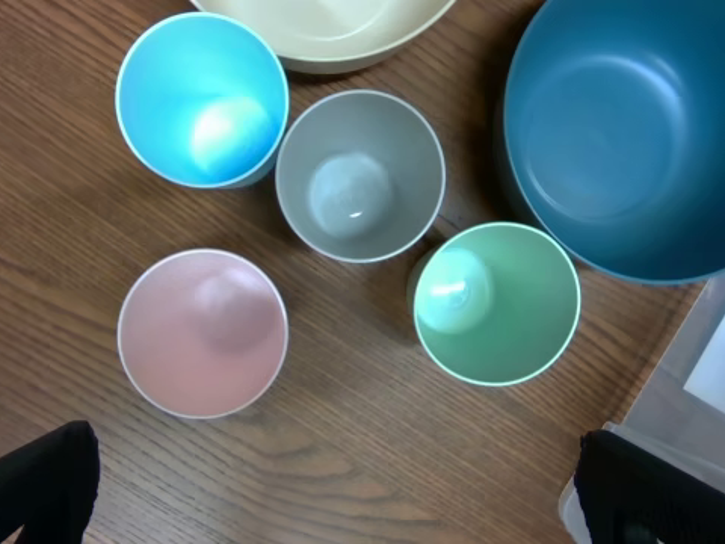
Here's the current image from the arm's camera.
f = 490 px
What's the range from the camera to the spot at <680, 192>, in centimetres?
31.2 centimetres
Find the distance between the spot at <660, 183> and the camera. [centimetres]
31.6 centimetres
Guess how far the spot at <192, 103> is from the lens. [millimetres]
280 millimetres
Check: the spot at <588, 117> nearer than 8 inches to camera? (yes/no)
no
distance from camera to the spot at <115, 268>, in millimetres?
295 millimetres
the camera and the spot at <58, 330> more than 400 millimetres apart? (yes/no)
no
